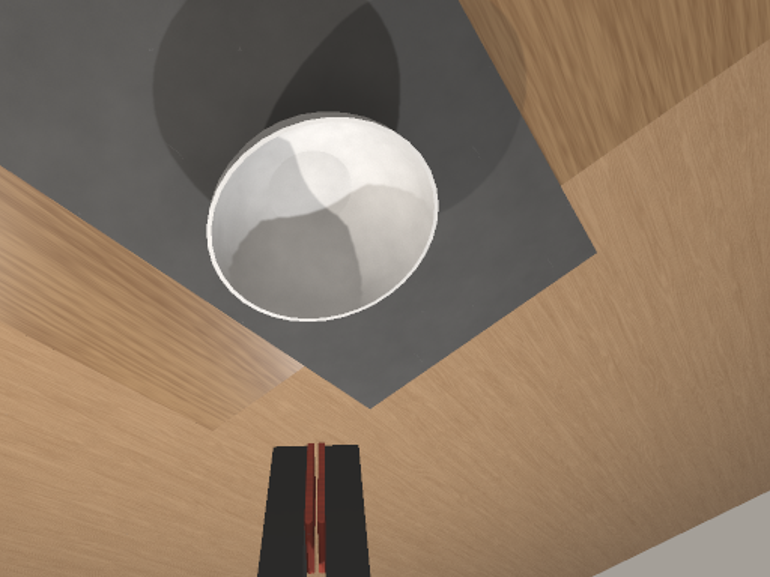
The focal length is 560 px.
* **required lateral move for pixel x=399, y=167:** right
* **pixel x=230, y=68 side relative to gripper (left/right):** left
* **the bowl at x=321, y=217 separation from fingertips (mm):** 344
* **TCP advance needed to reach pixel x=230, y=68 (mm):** 302
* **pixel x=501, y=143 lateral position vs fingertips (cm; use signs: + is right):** 14.6
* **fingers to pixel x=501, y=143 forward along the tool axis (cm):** 36.3
